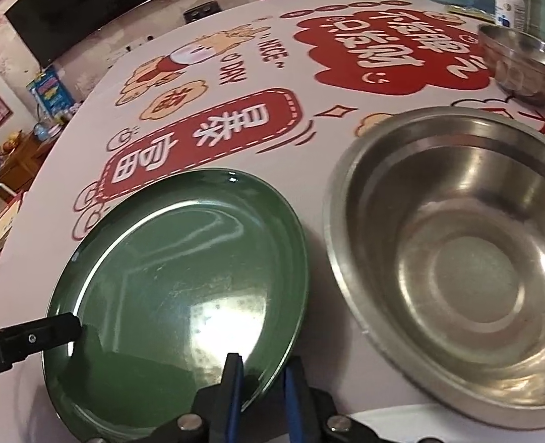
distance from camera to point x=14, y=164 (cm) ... 161.9
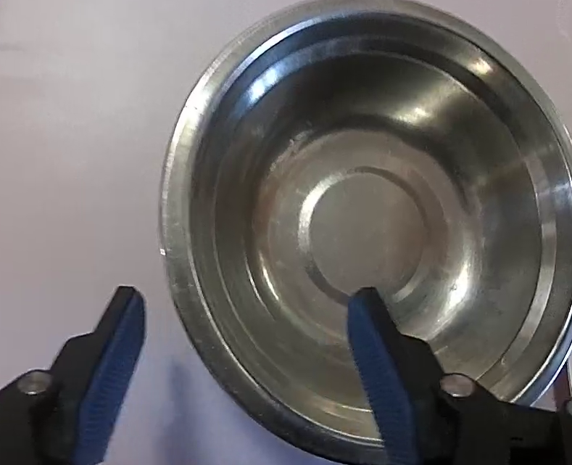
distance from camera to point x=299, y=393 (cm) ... 12.8
